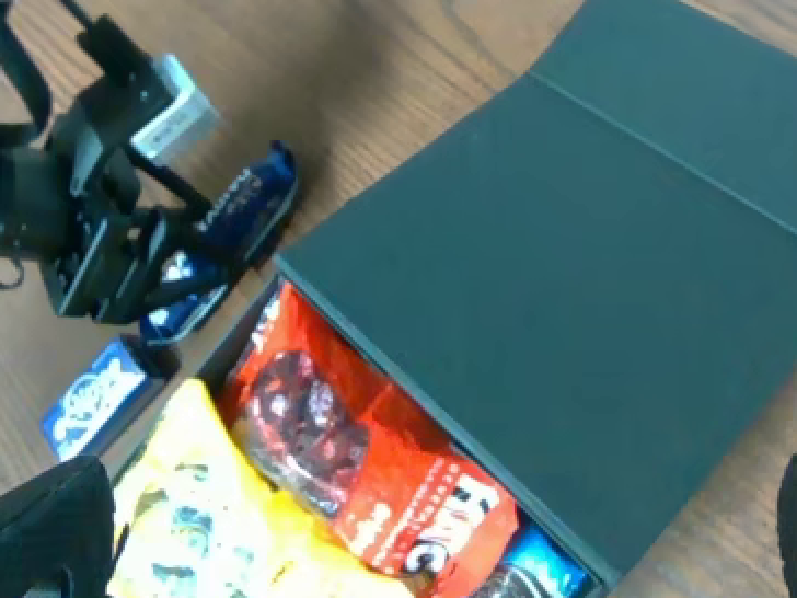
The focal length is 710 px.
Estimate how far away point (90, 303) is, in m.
0.36
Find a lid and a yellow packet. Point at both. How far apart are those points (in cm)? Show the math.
Lid: pixel (590, 274), depth ≈ 32.6 cm
Yellow packet: pixel (235, 570), depth ≈ 31.2 cm
Gap across the image ≈ 20.5 cm
Depth gap = 32.6 − 31.2 = 1.4 cm
Distance = √(gap across the image² + depth gap²) = √(20.5² + 1.4²) = 20.5 cm
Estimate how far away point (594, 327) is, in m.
0.31
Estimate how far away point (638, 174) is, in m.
0.36
